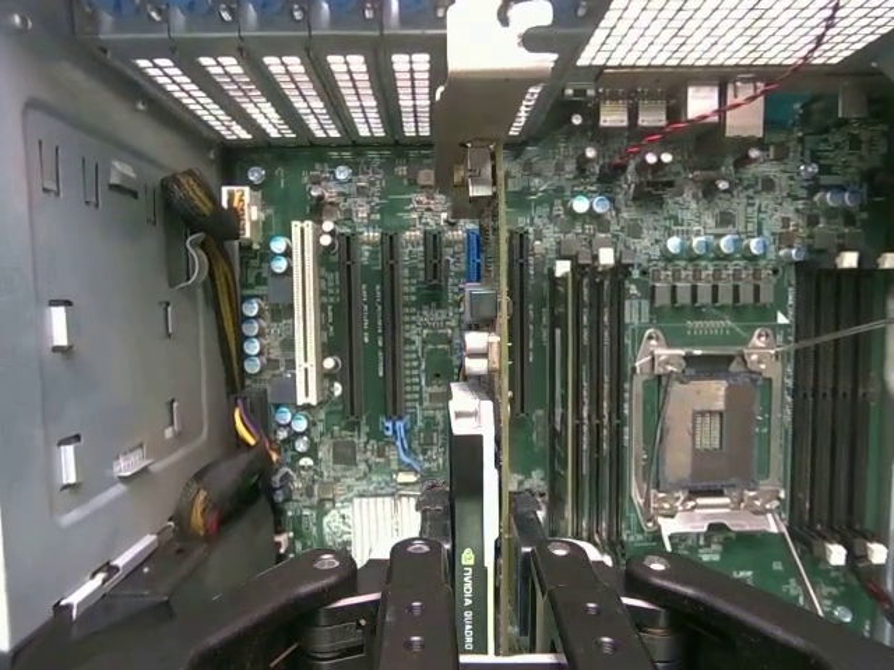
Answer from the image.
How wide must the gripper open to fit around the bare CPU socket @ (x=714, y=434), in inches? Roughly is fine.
About 3 in.
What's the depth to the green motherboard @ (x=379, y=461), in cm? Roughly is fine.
About 27 cm.
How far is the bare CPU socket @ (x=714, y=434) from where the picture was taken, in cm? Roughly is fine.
About 28 cm.
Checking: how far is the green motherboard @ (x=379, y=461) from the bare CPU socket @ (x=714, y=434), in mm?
About 170 mm.
